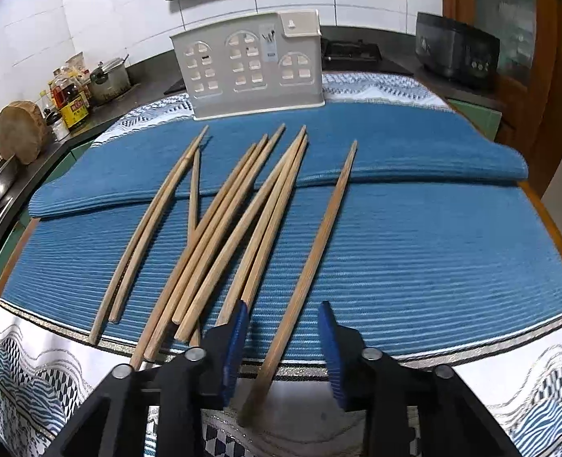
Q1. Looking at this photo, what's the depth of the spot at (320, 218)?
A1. Approximately 186 millimeters.

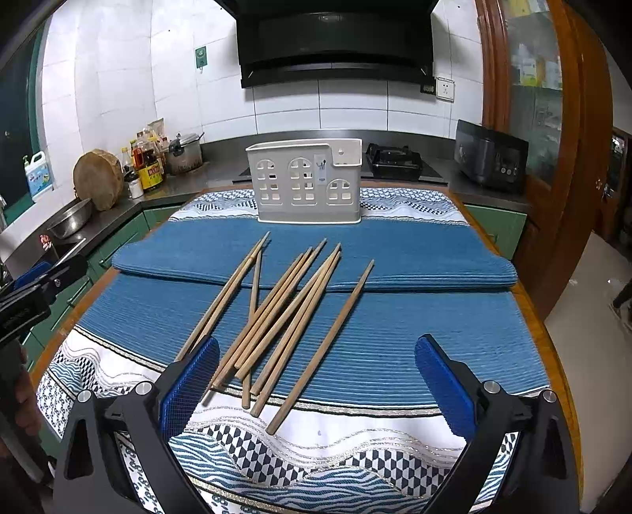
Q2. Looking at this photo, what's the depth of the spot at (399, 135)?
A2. Approximately 1001 millimeters.

